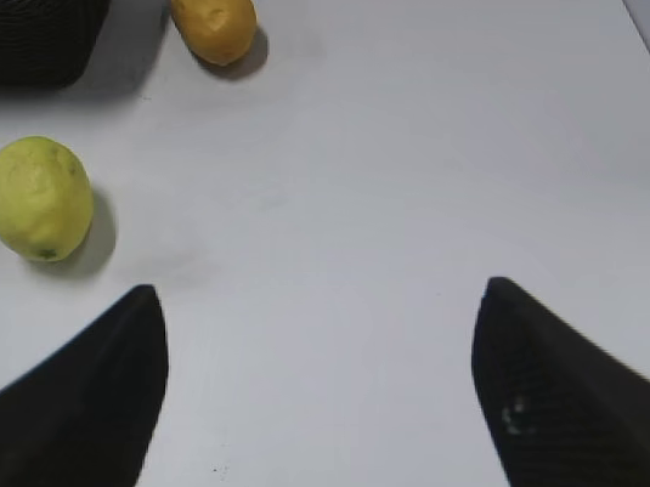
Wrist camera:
the lemon near (38,198) depth (from camera) = 364 mm
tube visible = No
camera range to the point at (383,436) = 336 mm
orange-yellow oblong fruit pixel = (214,7)
depth to the point at (100,305) = 383 mm
